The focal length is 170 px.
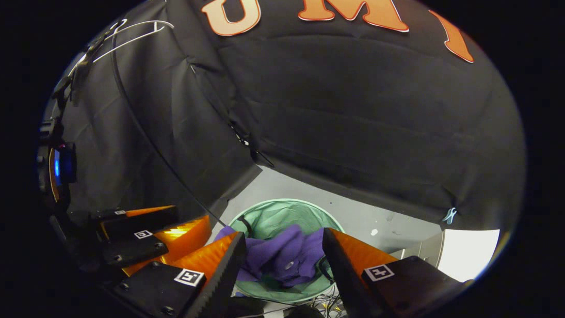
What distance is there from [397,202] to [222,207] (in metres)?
1.111

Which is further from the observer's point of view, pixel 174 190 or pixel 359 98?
pixel 174 190

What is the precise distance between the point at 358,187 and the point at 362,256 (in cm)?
88.2

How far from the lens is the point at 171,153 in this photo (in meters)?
0.839

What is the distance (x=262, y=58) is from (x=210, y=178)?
2.928 ft

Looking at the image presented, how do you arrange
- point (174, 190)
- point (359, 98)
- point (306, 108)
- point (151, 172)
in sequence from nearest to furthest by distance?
point (359, 98) < point (306, 108) < point (151, 172) < point (174, 190)

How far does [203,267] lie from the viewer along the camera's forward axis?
0.248 feet

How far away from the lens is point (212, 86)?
0.831 m

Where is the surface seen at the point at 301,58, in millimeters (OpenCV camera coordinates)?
(72, -433, 521)

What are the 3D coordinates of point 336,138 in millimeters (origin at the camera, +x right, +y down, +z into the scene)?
(257, -111, 753)

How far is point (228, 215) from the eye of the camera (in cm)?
100.3

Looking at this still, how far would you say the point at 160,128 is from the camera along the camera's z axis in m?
0.721

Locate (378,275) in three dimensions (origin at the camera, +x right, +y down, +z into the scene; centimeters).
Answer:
(5.3, 7.0, 5.6)

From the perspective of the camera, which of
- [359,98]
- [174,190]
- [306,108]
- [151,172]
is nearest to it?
[359,98]

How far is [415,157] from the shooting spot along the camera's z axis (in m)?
0.586

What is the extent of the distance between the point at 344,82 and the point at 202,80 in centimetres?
76.0

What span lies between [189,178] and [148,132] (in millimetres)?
439

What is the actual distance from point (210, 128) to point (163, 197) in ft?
2.117

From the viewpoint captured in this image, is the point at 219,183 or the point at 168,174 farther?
the point at 219,183

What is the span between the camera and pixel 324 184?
3.190 feet

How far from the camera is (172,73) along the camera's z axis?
25.26 inches

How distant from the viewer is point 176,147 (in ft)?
2.733

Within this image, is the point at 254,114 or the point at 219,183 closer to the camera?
the point at 254,114
